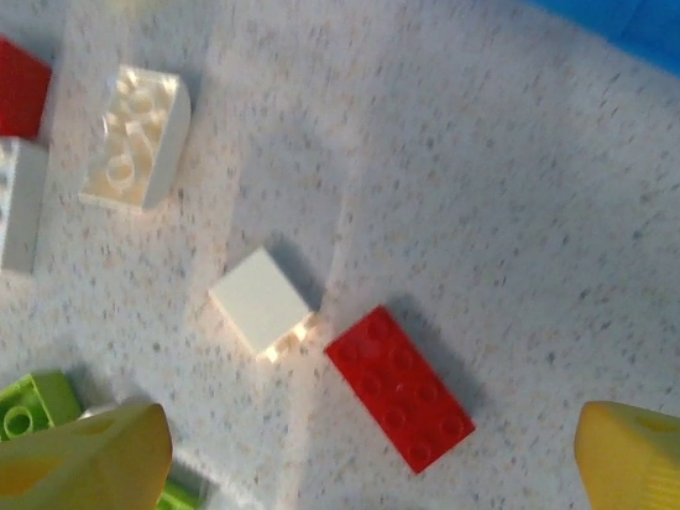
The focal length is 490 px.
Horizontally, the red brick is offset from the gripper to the right.
